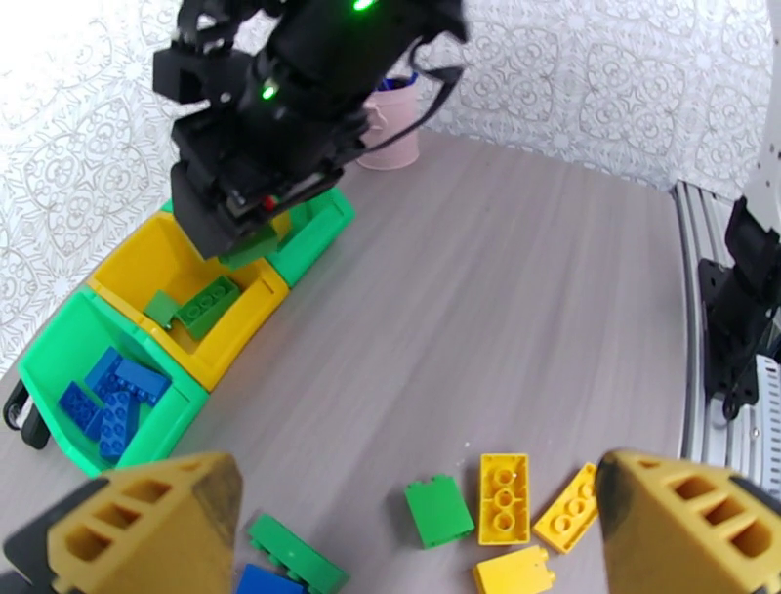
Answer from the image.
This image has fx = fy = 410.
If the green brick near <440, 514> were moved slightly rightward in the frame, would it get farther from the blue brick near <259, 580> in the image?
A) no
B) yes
B
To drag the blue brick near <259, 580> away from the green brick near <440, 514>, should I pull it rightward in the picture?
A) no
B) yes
A
